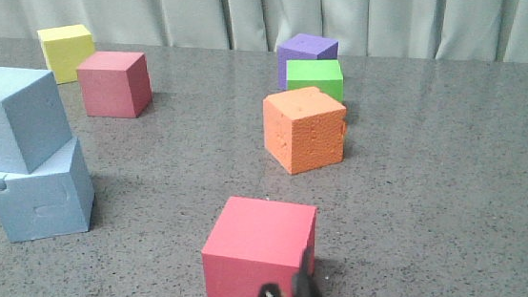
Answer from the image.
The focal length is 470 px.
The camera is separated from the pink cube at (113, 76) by 54.1 centimeters.
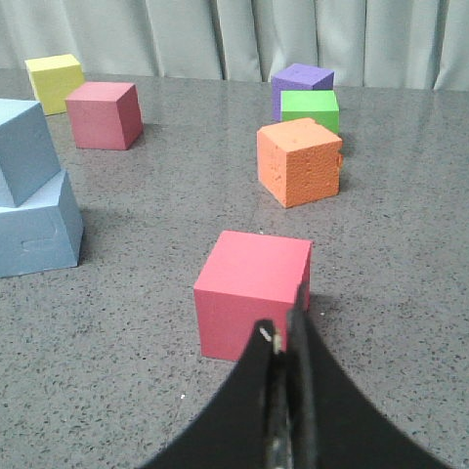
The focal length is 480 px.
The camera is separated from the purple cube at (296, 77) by 60.1 centimeters.
